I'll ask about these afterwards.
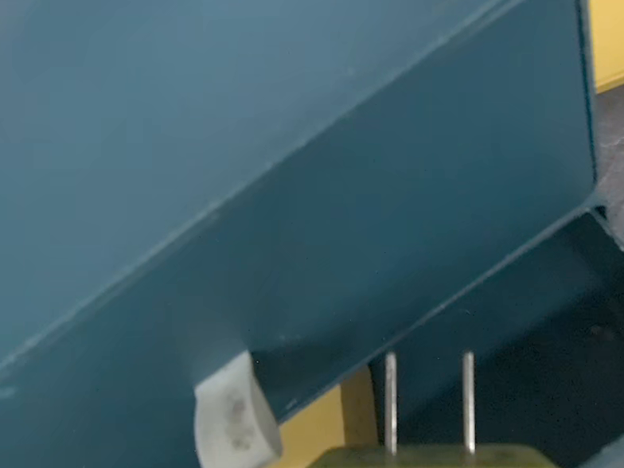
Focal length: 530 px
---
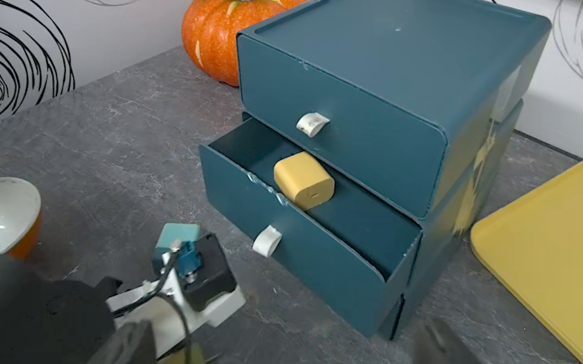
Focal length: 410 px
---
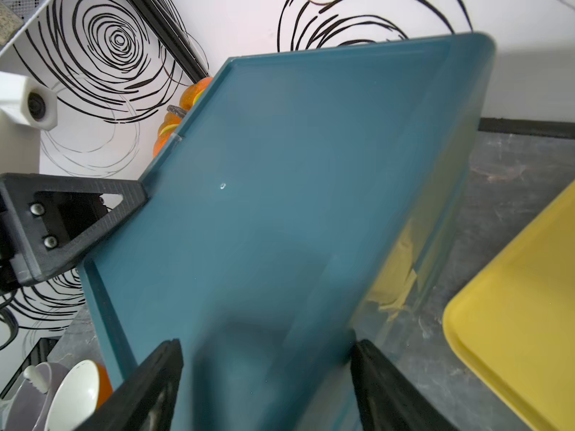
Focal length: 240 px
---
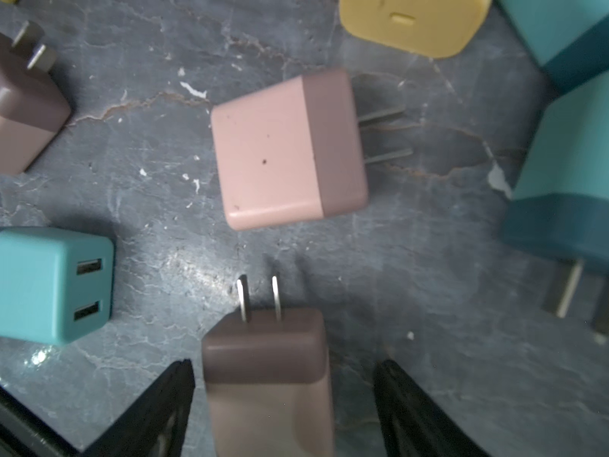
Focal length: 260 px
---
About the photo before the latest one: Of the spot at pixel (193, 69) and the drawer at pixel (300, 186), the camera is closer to the drawer at pixel (300, 186).
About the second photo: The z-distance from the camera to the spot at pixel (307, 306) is 16.3 inches.
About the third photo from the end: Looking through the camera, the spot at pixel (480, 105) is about 10.3 inches away.
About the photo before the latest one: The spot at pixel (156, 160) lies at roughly 7.2 inches from the camera.
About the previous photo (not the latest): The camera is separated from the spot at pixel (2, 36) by 12.5 inches.
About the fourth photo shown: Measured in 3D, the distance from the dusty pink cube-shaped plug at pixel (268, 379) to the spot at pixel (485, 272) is 3.3 inches.
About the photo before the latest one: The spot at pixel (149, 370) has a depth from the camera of 2.8 inches.
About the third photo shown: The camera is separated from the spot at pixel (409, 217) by 3.6 inches.
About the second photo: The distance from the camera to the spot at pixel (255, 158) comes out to 16.0 inches.
